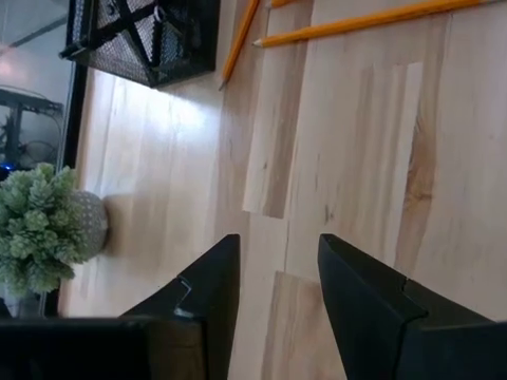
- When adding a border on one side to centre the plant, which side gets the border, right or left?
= left
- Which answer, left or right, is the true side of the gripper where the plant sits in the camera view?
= left
